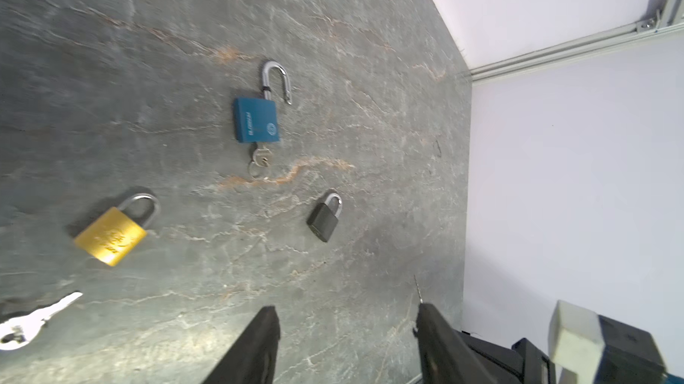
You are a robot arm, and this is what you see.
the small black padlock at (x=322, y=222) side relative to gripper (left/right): left
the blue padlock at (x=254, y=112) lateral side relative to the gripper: left
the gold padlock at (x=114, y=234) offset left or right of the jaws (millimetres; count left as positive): 135
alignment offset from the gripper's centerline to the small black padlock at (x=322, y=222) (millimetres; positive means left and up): (20, -79)
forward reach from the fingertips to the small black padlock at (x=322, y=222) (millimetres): 168
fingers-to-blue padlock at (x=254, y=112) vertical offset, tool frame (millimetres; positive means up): 38
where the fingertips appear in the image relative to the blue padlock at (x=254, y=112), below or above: below
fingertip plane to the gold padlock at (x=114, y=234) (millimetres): 61
